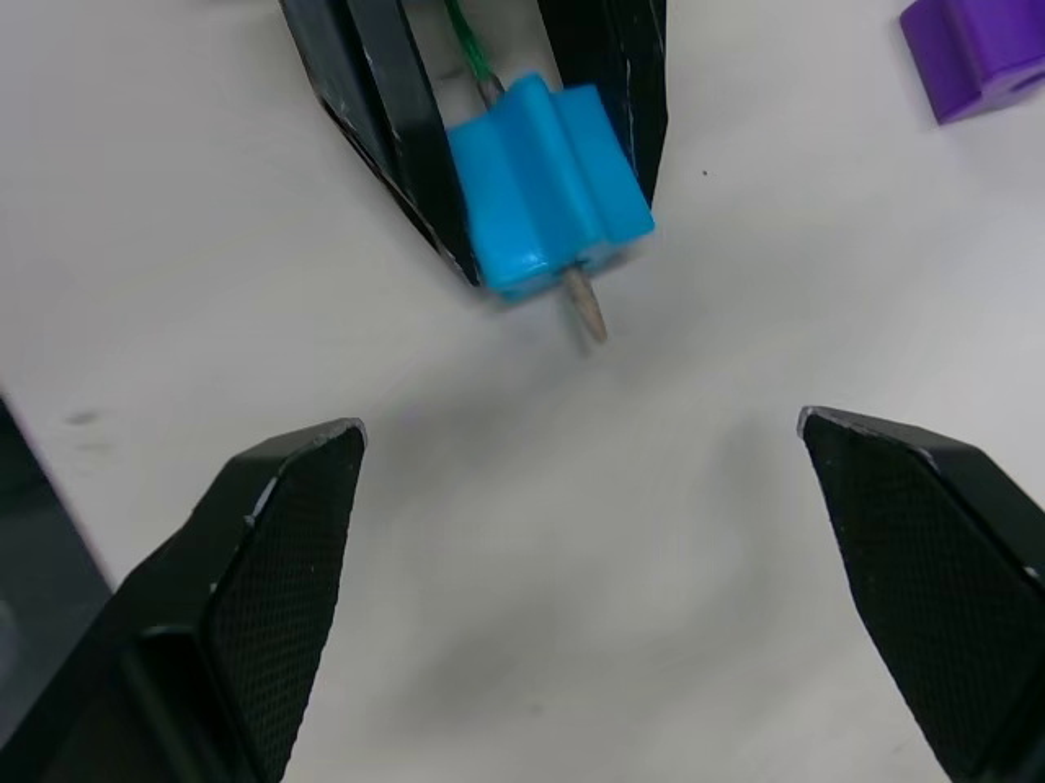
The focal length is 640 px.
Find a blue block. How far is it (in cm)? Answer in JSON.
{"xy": [552, 194], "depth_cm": 10.9}
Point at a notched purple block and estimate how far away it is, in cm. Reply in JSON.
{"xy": [977, 49], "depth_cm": 13.6}
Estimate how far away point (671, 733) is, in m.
0.12
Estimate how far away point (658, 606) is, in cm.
12.3
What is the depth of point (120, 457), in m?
0.11
